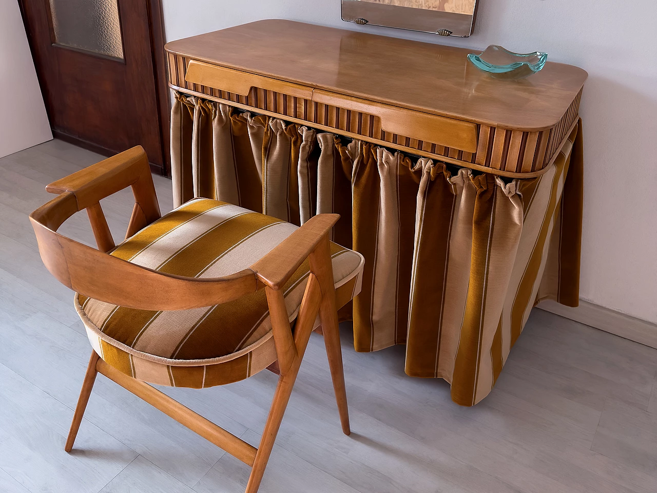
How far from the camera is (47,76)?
2889 millimetres

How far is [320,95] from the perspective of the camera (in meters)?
1.27

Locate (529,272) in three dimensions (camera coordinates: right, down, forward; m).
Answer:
(0.57, 0.07, 1.49)

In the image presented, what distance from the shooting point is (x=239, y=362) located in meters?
0.97

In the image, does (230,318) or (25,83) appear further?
(25,83)

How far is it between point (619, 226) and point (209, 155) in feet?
4.17

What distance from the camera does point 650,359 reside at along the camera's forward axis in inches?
65.7

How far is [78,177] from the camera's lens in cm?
109

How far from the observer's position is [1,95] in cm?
276

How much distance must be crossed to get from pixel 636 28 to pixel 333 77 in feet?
2.59

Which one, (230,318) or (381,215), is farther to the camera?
(381,215)

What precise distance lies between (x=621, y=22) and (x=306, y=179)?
0.91m

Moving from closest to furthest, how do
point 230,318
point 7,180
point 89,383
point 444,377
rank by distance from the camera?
1. point 230,318
2. point 89,383
3. point 444,377
4. point 7,180

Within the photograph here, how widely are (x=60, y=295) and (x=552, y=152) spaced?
1.66 m

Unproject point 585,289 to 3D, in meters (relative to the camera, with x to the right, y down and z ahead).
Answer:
(0.86, 0.14, 1.77)

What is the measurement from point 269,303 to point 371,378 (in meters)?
0.77

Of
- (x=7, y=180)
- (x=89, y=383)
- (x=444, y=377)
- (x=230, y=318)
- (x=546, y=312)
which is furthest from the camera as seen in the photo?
(x=7, y=180)

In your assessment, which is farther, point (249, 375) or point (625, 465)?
point (625, 465)

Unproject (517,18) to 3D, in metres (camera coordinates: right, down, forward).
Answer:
(0.53, -0.64, 1.49)

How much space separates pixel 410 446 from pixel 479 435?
0.64 feet

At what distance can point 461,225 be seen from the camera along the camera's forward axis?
124 centimetres

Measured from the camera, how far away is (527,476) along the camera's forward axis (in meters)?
1.32

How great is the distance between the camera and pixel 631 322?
5.63 feet
